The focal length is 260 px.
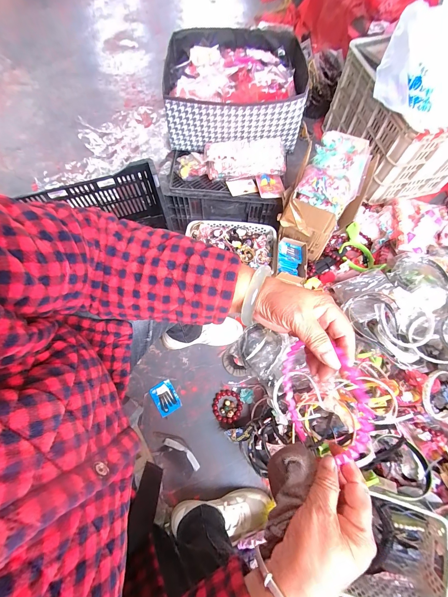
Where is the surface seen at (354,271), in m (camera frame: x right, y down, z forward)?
(0.440, -0.093, 0.862)

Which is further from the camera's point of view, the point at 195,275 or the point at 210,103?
the point at 210,103

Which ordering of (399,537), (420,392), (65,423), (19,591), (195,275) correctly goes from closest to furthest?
(19,591), (65,423), (195,275), (399,537), (420,392)

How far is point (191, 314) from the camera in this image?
30.5 centimetres

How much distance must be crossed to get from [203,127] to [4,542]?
889mm

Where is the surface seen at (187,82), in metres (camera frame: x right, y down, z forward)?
(-0.106, -0.631, 0.745)

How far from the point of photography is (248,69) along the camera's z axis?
29.10 inches

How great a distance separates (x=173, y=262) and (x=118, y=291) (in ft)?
0.23

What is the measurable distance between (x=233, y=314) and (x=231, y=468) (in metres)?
0.43

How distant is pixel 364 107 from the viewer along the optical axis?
3.009 ft

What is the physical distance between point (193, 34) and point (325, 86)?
0.71 m

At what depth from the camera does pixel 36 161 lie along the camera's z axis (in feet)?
3.65

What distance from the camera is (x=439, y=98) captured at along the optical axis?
756 mm

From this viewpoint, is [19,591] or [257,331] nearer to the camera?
[19,591]

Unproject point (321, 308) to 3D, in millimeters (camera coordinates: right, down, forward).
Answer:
(101, 11, 265)

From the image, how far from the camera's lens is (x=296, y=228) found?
771 millimetres

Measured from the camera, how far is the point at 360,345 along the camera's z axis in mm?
700

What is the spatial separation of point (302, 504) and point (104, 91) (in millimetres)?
1826

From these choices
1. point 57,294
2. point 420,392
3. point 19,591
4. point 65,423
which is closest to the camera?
point 19,591

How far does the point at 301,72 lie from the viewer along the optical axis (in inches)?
29.25

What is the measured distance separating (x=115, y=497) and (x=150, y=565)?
0.474 feet

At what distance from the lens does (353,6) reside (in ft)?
4.08
